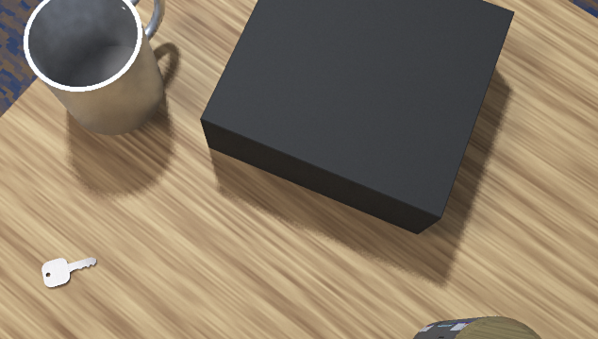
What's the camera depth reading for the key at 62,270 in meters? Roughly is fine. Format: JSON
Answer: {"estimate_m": 0.50}
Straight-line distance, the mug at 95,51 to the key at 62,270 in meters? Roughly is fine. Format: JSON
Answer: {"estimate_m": 0.19}
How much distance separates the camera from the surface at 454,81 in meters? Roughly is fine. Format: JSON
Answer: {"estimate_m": 0.48}
